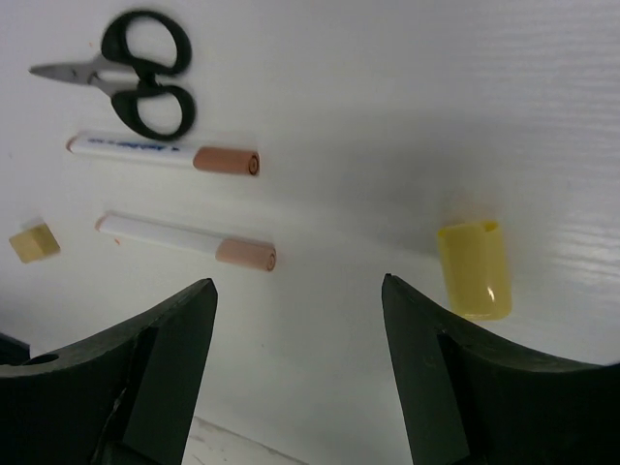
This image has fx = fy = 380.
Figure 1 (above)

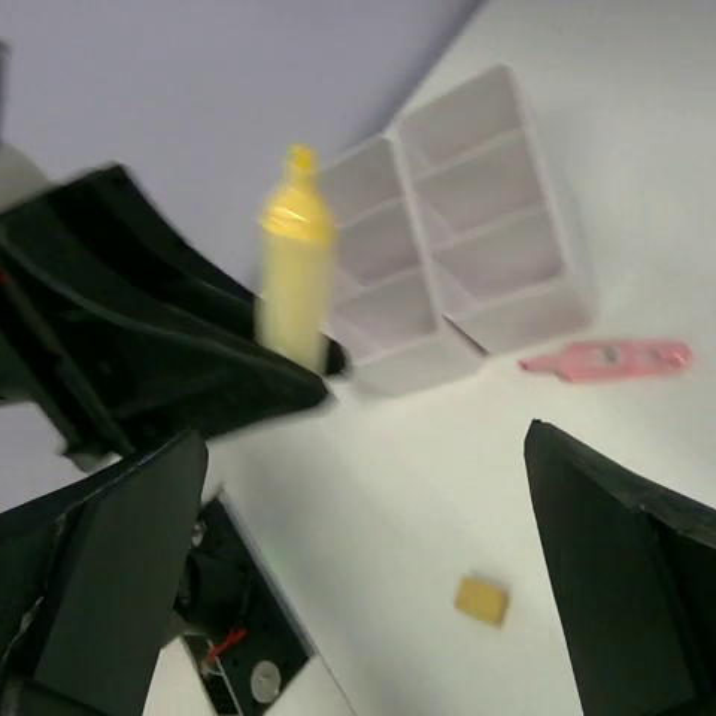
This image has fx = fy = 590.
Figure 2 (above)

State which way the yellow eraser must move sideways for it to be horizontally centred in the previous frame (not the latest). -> right
